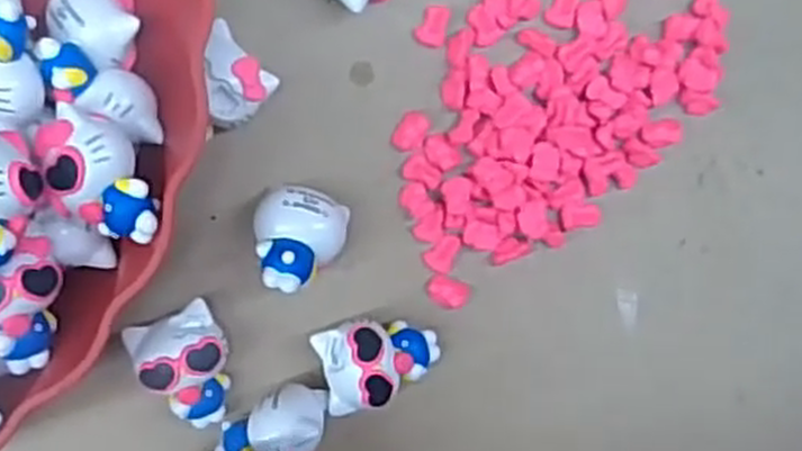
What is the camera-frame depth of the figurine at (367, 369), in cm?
26.1
